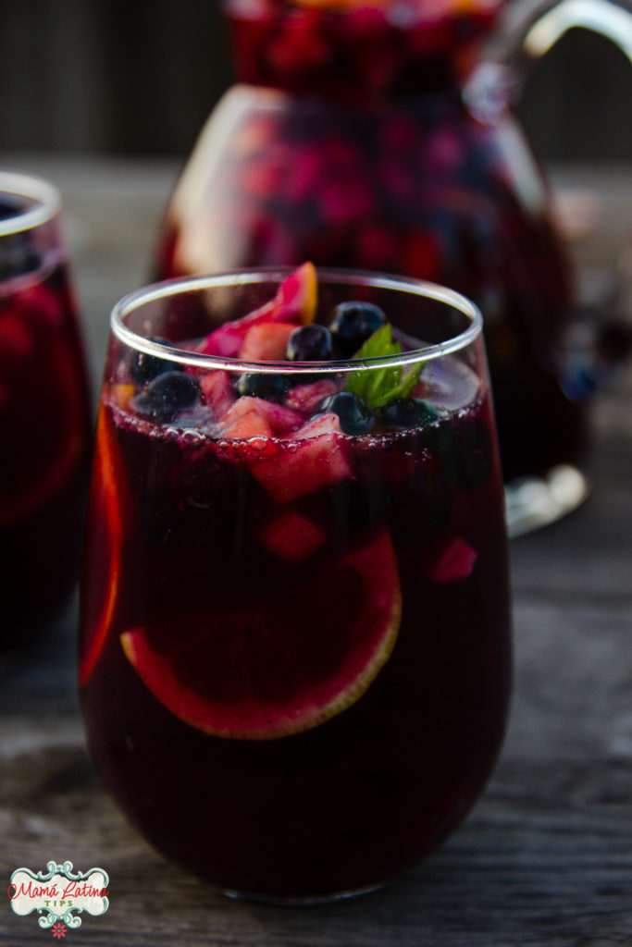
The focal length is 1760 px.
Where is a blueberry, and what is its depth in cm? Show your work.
Pixel: (167, 396)
Edges: (137, 411), (197, 381)
Size in the image = sqrt((197 - 137)^2 + (411 - 381)^2) = 67 px
Actual size ≈ 1.3 cm
Distance = focal length * actual size / size in the image = 1760 * 1.3 / 67 = 34.1 cm
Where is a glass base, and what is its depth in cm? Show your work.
Pixel: (301, 898)
Edges: (221, 892), (382, 886)
Size in the image = sqrt((382 - 221)^2 + (892 - 886)^2) = 161 px
Actual size ≈ 3.4 cm
Distance = focal length * actual size / size in the image = 1760 * 3.4 / 161 = 37.2 cm
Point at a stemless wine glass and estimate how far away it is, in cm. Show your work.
Pixel: (292, 577)
Edges: (292, 274), (298, 899)
Size in the image = sqrt((298 - 292)^2 + (899 - 274)^2) = 625 px
Actual size ≈ 12.6 cm
Distance = focal length * actual size / size in the image = 1760 * 12.6 / 625 = 35.5 cm
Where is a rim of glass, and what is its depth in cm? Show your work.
Pixel: (278, 277)
Edges: (110, 320), (479, 320)
Size in the image = 479 - 110 = 369 px
Actual size ≈ 8.0 cm
Distance = focal length * actual size / size in the image = 1760 * 8.0 / 369 = 38.2 cm
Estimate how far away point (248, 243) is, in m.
0.51
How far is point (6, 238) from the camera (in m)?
0.44
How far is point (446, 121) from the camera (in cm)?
50.1
